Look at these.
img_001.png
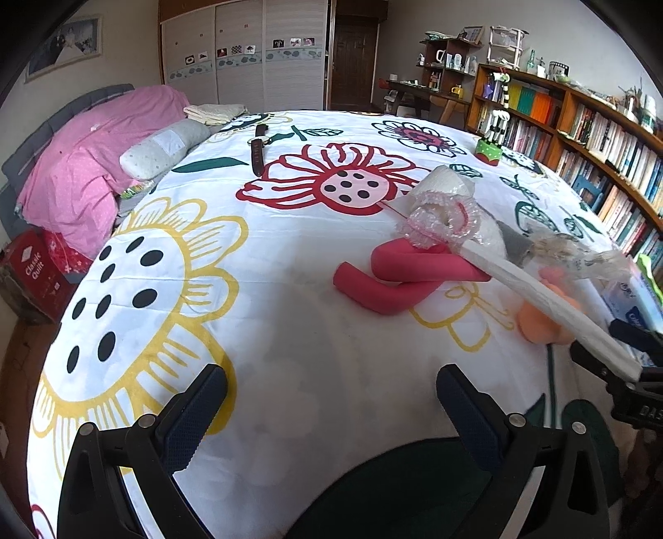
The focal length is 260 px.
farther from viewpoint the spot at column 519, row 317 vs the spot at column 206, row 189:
The spot at column 206, row 189.
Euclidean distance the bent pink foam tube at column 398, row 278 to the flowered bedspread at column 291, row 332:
0.06 meters.
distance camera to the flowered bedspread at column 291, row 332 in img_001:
0.13 meters.
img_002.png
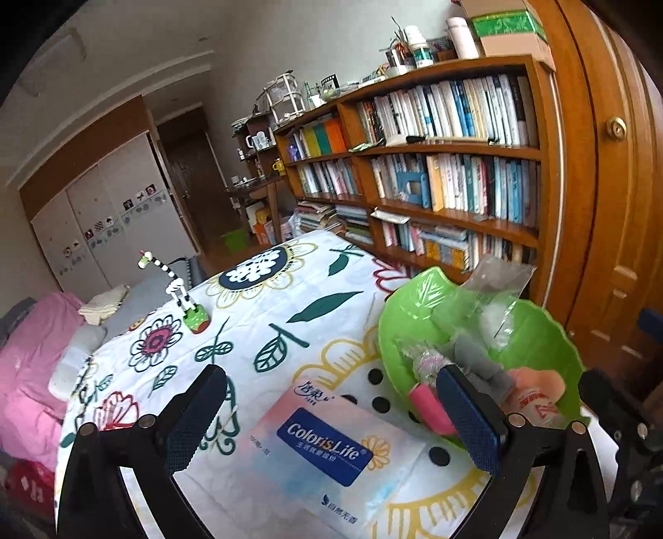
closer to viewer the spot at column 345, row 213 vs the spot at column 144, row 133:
The spot at column 345, row 213.
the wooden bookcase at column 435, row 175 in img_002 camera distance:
0.77 meters.
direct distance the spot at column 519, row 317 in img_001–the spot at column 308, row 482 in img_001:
0.16 meters.
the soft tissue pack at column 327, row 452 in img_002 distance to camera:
0.15 meters.
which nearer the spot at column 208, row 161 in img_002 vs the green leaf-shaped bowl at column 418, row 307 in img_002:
The green leaf-shaped bowl at column 418, row 307 in img_002.
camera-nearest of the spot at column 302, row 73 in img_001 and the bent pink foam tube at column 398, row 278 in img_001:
The bent pink foam tube at column 398, row 278 in img_001.
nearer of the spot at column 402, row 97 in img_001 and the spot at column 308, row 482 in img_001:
The spot at column 308, row 482 in img_001.
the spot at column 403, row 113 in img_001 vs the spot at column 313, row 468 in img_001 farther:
The spot at column 403, row 113 in img_001.
